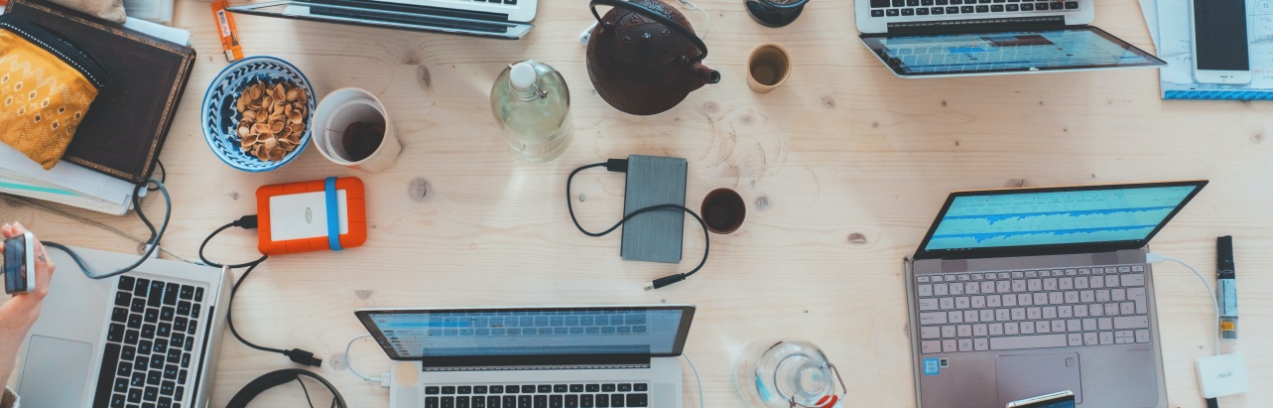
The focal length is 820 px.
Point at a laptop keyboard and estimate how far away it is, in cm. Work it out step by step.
Position in the image: (1033, 309)
Opposite edges: (921, 314), (1147, 304)
Size in the image = sqrt((1147 - 921)**2 + (314 - 304)**2) = 226 px
True size ~ 27.6 cm
Depth = focal length * true size / size in the image = 820 * 27.6 / 226 = 100.1 cm
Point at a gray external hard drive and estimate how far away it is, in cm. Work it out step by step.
Position in the image: (655, 223)
Opposite edges: (651, 261), (657, 157)
Size in the image = sqrt((657 - 651)**2 + (261 - 157)**2) = 104 px
True size ~ 12.8 cm
Depth = focal length * true size / size in the image = 820 * 12.8 / 104 = 100.9 cm
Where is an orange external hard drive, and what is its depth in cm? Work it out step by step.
Position in the image: (311, 215)
Opposite edges: (259, 222), (365, 209)
Size in the image = sqrt((365 - 259)**2 + (222 - 209)**2) = 107 px
True size ~ 12.9 cm
Depth = focal length * true size / size in the image = 820 * 12.9 / 107 = 98.9 cm
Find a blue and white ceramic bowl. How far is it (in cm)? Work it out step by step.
Position in the image: (229, 116)
Opposite edges: (220, 158), (278, 59)
Size in the image = sqrt((278 - 220)**2 + (158 - 59)**2) = 115 px
True size ~ 13.4 cm
Depth = focal length * true size / size in the image = 820 * 13.4 / 115 = 95.5 cm
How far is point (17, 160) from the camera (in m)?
0.937
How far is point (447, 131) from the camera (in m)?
1.017
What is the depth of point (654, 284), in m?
0.990
